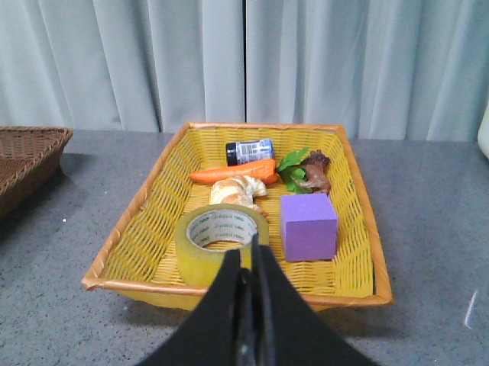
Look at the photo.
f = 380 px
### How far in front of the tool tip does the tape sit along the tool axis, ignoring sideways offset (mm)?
332

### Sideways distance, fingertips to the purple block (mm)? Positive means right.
71

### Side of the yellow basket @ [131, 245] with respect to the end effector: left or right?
left

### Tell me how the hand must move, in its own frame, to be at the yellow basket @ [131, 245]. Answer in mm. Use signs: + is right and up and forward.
(-133, -158, 279)

